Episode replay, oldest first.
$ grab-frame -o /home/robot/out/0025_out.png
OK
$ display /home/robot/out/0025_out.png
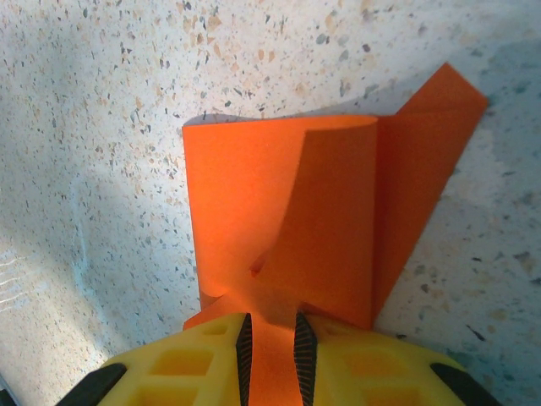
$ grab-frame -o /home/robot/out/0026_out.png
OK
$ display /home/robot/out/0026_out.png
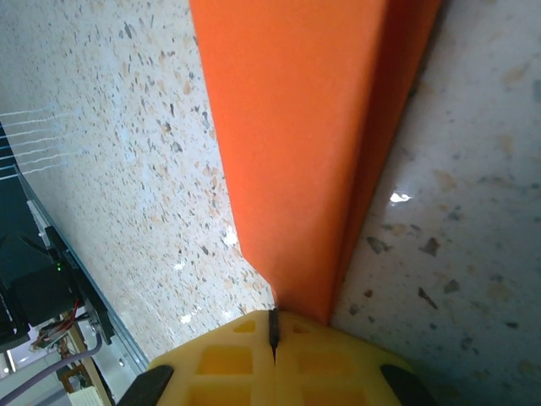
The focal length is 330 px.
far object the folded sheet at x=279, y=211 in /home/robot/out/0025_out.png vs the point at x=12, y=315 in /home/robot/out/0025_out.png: the point at x=12, y=315 in /home/robot/out/0025_out.png
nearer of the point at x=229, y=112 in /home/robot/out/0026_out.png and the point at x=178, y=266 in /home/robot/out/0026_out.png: the point at x=229, y=112 in /home/robot/out/0026_out.png
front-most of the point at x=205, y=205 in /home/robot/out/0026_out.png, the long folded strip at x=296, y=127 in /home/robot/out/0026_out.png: the long folded strip at x=296, y=127 in /home/robot/out/0026_out.png
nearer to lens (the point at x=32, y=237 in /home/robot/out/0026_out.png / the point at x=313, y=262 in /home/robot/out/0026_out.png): the point at x=313, y=262 in /home/robot/out/0026_out.png
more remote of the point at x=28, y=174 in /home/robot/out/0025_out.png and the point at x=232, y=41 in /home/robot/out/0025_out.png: the point at x=28, y=174 in /home/robot/out/0025_out.png
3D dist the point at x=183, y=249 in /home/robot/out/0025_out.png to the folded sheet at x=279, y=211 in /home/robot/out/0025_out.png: 1.9 in
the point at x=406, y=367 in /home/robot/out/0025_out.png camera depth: 2.4 in
